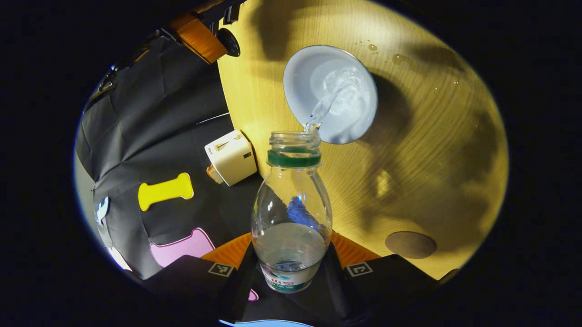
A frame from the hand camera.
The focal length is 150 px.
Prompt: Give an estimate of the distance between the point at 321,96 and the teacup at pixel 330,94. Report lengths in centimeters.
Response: 0.9 centimeters

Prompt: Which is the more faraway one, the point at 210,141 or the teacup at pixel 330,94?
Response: the point at 210,141

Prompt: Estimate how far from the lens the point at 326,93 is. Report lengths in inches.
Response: 3.7 inches

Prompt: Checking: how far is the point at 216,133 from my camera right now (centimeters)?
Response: 82.1 centimeters

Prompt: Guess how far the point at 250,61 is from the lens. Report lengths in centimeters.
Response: 20.1 centimeters

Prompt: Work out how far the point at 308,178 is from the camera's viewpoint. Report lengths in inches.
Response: 3.5 inches

